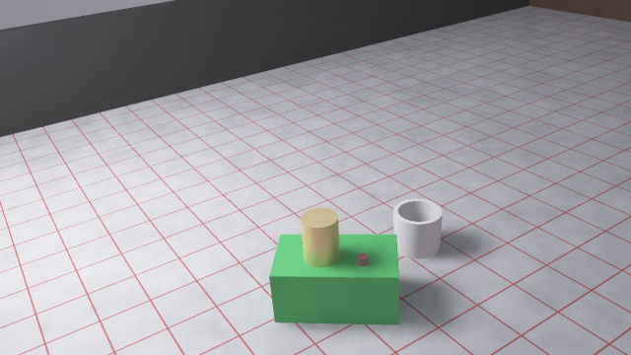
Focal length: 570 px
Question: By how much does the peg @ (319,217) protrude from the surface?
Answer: 4.3 cm

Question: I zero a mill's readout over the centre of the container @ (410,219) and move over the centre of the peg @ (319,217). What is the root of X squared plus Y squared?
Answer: 13.3 cm

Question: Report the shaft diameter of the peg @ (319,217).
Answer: 3.4 cm

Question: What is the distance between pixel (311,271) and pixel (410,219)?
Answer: 17.0 cm

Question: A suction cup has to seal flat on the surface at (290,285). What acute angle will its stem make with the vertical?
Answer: 90 deg

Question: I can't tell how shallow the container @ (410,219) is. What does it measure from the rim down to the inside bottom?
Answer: 3.8 cm

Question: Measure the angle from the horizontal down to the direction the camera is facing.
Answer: 28 deg

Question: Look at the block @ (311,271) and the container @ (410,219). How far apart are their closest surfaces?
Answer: 3.7 cm

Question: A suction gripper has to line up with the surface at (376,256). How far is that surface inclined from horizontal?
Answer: 0 deg

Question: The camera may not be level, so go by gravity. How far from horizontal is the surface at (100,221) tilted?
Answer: 0 deg

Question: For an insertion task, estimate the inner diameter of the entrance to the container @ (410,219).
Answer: 4.2 cm

